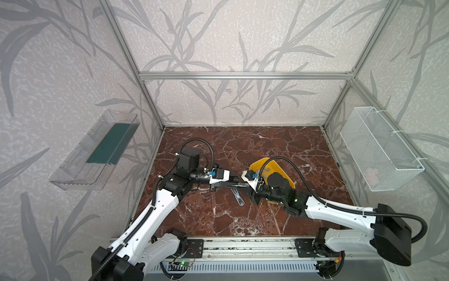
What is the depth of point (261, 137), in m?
1.177
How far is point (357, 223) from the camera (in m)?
0.458
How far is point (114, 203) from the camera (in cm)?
81.1
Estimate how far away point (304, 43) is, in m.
0.862
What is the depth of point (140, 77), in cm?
94.9
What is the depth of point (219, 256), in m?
0.745
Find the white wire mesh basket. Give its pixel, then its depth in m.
(389, 169), 0.623 m
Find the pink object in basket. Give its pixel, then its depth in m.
(372, 175), 0.745 m
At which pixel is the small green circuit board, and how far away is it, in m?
(183, 263), 0.723 m
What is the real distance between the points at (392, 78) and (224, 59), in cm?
78.4
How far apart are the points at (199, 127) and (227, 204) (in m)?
0.584
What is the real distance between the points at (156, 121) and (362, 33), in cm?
126.9
